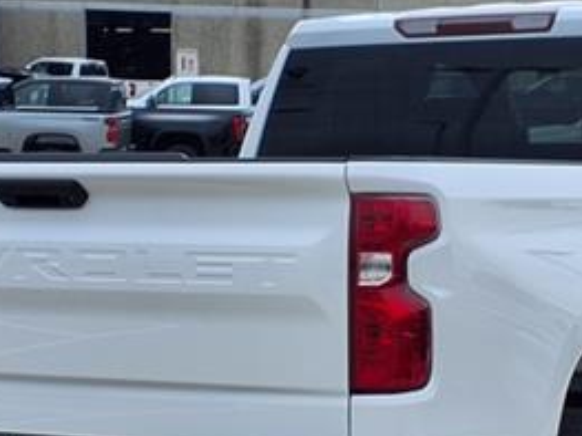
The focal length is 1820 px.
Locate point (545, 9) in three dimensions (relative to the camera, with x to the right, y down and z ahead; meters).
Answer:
(0.88, -0.72, 6.26)

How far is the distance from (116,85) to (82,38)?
98.8ft

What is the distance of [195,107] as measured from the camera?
35.8 metres

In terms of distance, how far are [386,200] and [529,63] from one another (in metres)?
2.15

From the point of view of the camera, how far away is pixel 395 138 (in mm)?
6489

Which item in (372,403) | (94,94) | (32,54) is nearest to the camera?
(372,403)

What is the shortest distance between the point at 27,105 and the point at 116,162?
1160 inches

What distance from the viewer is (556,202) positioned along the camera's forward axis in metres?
4.72

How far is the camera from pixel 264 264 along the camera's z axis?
4.34 meters

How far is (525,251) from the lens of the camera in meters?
4.55

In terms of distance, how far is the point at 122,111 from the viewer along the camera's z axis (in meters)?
33.2

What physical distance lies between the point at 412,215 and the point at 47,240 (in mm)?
998

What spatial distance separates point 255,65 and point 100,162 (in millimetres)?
61838

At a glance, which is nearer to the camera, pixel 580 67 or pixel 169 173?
pixel 169 173

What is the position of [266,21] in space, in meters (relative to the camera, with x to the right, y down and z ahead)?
(-0.85, -7.01, 65.51)

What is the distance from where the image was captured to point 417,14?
651 cm

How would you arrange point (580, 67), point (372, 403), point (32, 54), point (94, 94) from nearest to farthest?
1. point (372, 403)
2. point (580, 67)
3. point (94, 94)
4. point (32, 54)

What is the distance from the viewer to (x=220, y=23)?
214ft

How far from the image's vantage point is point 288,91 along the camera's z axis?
22.3ft

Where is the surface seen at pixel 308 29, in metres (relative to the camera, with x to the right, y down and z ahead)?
(0.07, -0.69, 6.78)

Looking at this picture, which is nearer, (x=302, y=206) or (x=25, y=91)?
(x=302, y=206)

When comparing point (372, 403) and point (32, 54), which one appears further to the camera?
point (32, 54)

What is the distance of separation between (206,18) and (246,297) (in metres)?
61.3
